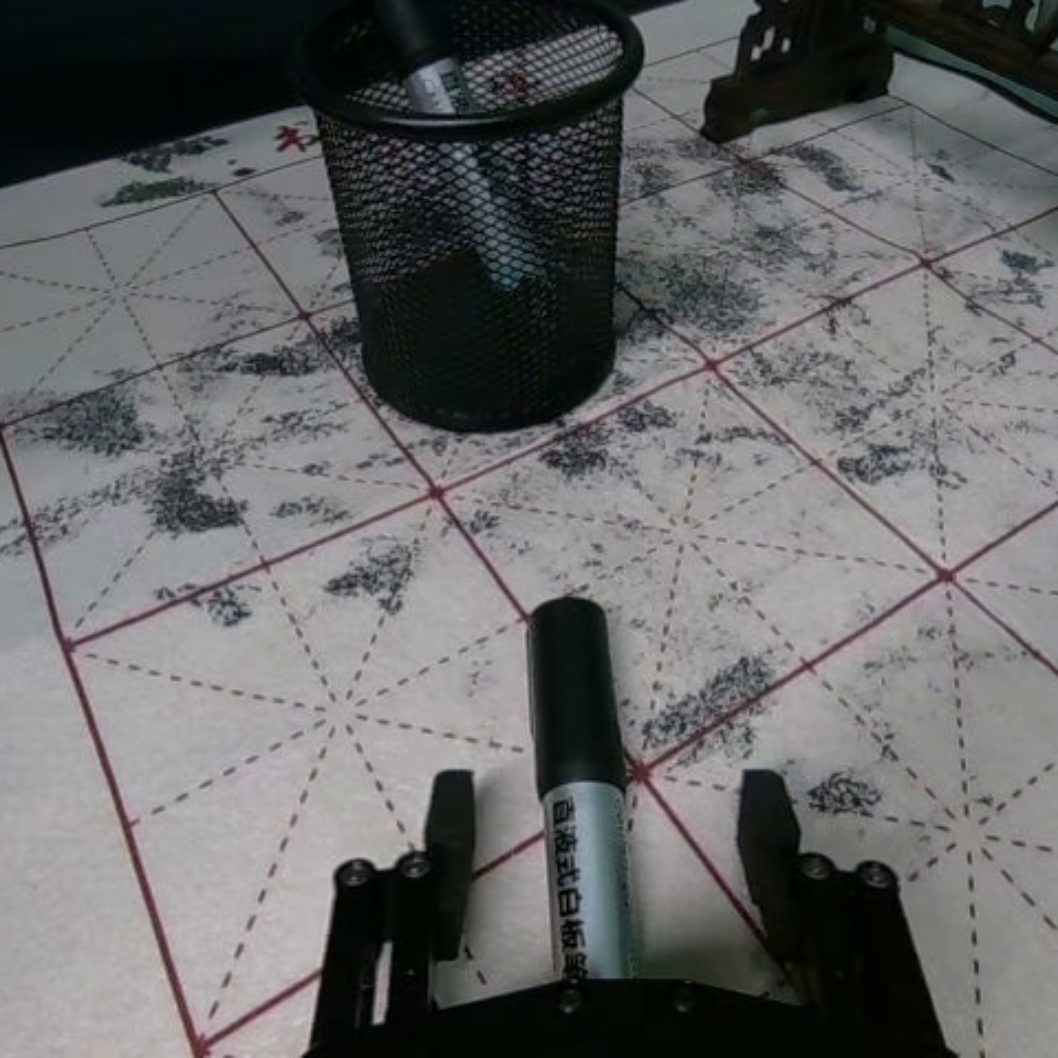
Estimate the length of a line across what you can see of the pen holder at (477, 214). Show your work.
True span ≈ 7.4 cm
Opposite edges: (338, 216), (616, 216)
Apparent span = 616 - 338 = 278 px
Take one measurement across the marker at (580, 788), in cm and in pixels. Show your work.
True span ≈ 1.7 cm
Opposite edges: (539, 792), (625, 785)
Apparent span = √((625 - 539)² + (792 - 785)²) = 86 px
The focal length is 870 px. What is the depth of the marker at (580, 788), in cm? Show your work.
Depth = focal length · true span / apparent span = 870 · 1.7 / 86 = 17.2 cm
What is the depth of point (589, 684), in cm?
18.9
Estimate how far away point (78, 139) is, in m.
0.38
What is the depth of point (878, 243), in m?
0.33
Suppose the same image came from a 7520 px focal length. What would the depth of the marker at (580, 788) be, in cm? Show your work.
Depth = focal length · true span / apparent span = 7520 · 1.7 / 86 = 148.7 cm
